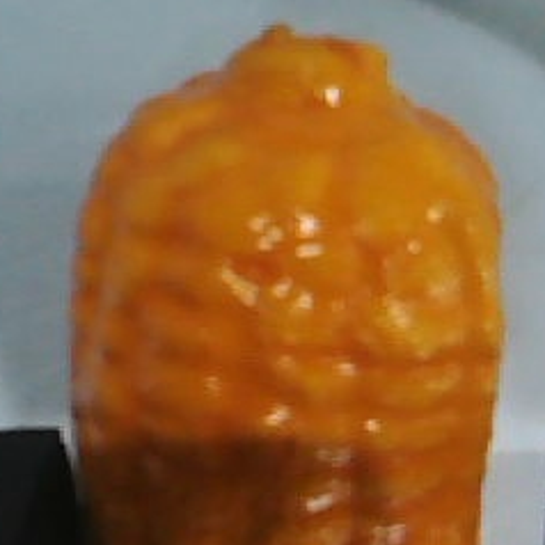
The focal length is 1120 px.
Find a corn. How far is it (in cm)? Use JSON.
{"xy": [287, 317], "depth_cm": 9.5}
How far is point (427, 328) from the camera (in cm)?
9.8
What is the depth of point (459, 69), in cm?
13.5
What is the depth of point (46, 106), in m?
0.133
